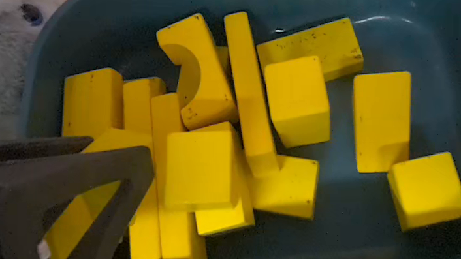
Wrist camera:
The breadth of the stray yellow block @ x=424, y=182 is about 0.033 m.
